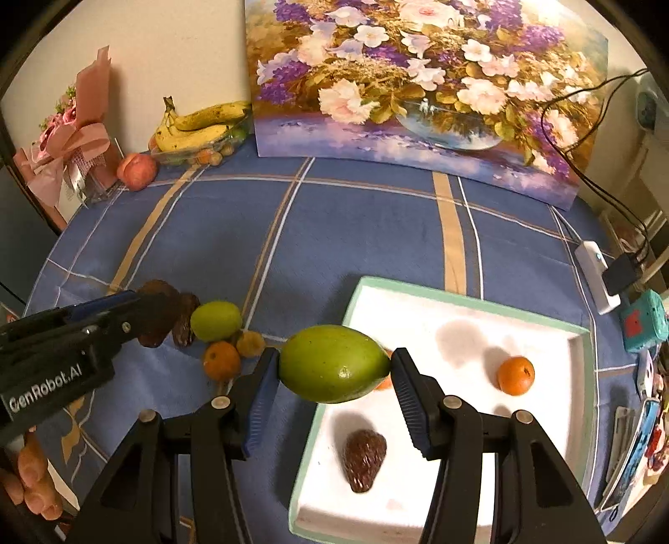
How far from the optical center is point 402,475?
0.548 ft

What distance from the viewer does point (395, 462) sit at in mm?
173

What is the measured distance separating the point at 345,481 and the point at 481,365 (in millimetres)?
163

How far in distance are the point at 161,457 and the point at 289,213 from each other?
298mm

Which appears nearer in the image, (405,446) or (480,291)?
(405,446)

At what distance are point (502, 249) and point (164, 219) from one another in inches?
19.05

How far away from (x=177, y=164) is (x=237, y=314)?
0.386 m

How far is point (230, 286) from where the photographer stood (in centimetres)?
26.4

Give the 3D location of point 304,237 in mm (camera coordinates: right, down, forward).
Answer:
(-33, -57, 290)

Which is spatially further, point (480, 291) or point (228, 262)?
point (228, 262)

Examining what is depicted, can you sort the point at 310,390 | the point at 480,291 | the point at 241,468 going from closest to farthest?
the point at 310,390 < the point at 241,468 < the point at 480,291

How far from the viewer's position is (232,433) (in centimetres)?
6.4

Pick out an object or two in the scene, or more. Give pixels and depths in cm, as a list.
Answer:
- orange (515,375): 17.5 cm
- green avocado (333,364): 10.0 cm
- white tray (460,306): 22.5 cm
- small yellowish fruit (250,343): 21.6 cm
- brown avocado (167,322): 12.4 cm
- green fruit (216,320): 21.4 cm

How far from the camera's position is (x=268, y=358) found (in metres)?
0.102

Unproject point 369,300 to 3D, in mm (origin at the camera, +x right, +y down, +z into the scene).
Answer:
(35, 13, 247)

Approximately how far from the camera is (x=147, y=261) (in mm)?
288

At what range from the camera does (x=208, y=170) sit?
0.384 metres

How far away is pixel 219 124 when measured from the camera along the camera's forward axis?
0.355 metres
